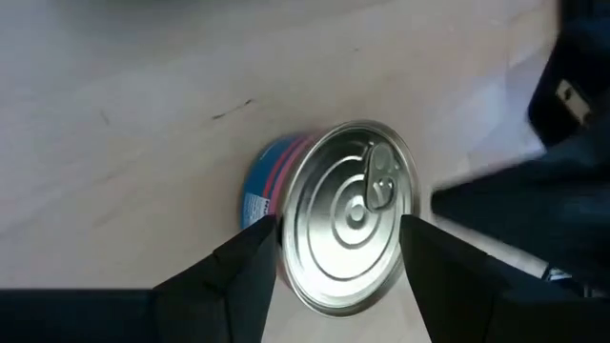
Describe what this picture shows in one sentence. A small, round metal can with a pull-tab lid and a blue and red side sits on a pale surface between the dark fingers of a gripper.
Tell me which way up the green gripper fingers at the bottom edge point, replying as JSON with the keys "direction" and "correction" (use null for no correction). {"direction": "upward in the picture", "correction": "The gripper fingers are black, not green."}
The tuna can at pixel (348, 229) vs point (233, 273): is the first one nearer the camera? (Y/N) N.
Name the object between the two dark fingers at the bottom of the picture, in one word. Can
